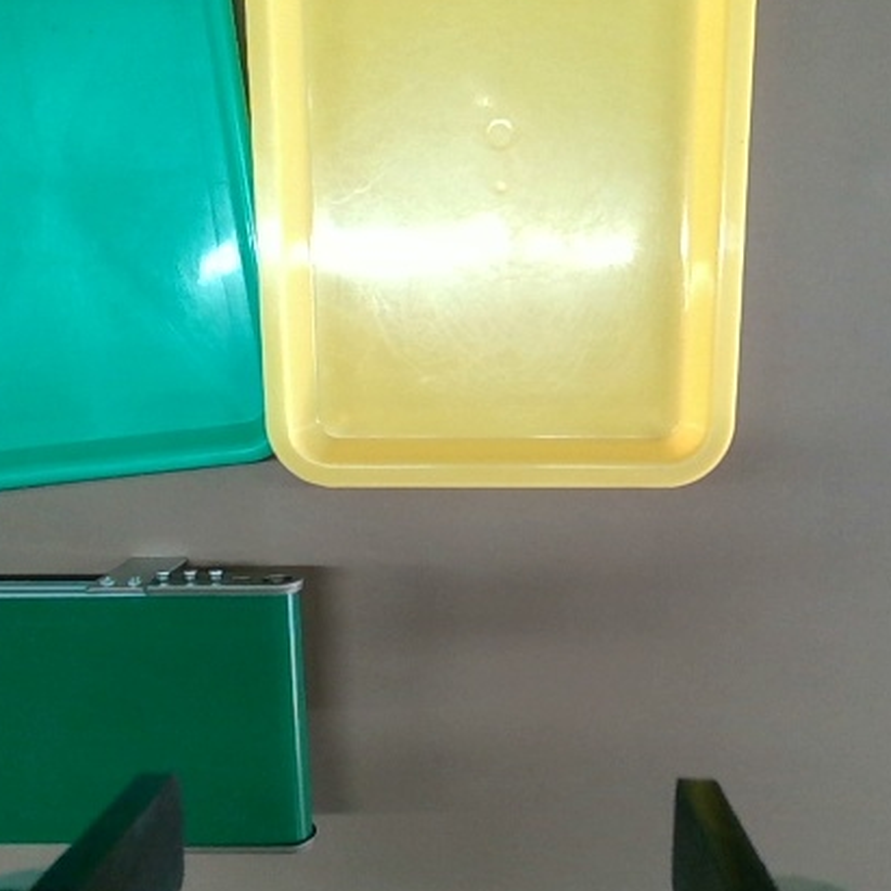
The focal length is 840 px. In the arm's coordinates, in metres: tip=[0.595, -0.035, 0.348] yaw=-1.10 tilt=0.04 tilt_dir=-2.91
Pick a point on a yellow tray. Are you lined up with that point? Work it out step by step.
Yellow tray: at (504, 152)
Spot straight below the gripper: (476, 500)
Error right in the picture ≈ 0.018 m
Error up in the picture ≈ 0.199 m
Picture right, in the arm's axes = (cos(yaw), sin(yaw)) = (cos(-1.10), sin(-1.10)) = (0.454, -0.891)
Picture up, in the arm's axes = (-sin(yaw), cos(yaw)) = (0.891, 0.454)
Move = error right · picture right + error up · picture up = 0.018 · (0.454, -0.891) + 0.199 · (0.891, 0.454) = (0.185, 0.074) m
Target = tip + move = (0.595, -0.035) + (0.185, 0.074) = (0.780, 0.039) m
Length of the move = √(0.185² + 0.074²) = 0.199 m
Lined up (within 0.02 m)? 0.199 ≥ 0.02, so no
